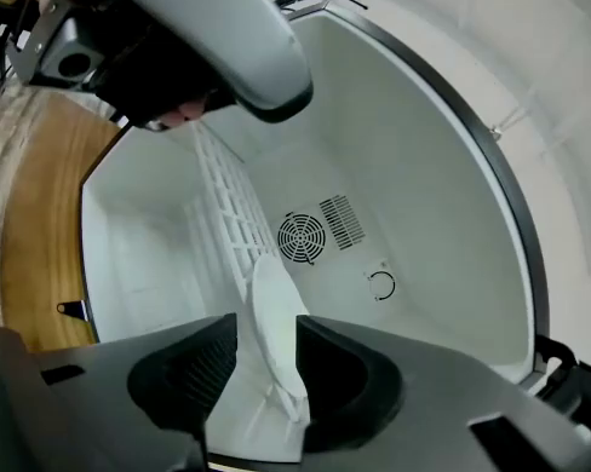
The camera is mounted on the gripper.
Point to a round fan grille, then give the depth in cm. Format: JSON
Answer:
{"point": [302, 236], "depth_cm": 31.6}
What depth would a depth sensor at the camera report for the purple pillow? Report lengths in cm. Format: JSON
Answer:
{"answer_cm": null}
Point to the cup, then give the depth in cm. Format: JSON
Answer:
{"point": null, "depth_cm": null}
